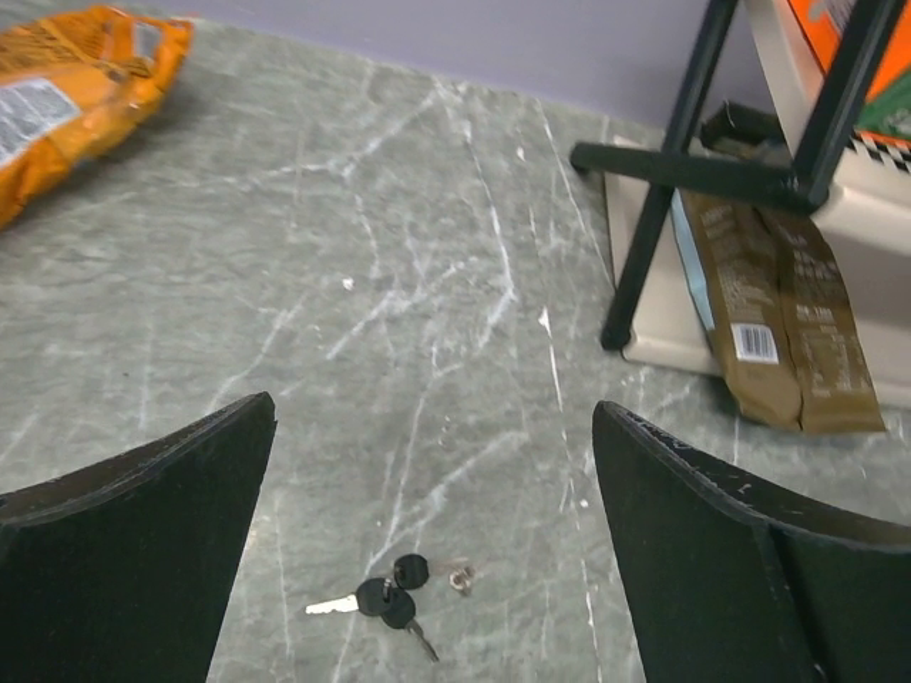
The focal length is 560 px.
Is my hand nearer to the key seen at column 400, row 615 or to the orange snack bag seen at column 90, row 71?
I'd say the key.
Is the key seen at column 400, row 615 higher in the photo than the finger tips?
No.
